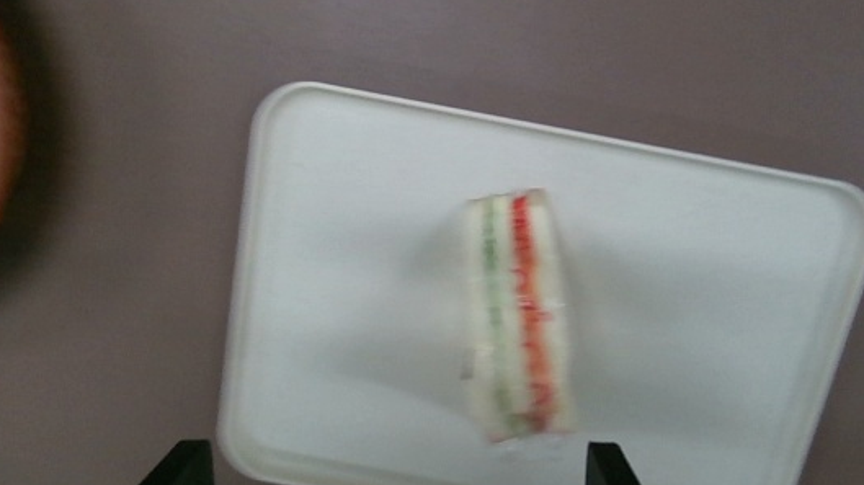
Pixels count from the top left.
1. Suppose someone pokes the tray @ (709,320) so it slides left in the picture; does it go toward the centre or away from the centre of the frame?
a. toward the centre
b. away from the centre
a
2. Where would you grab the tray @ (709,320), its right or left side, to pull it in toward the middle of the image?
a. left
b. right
a
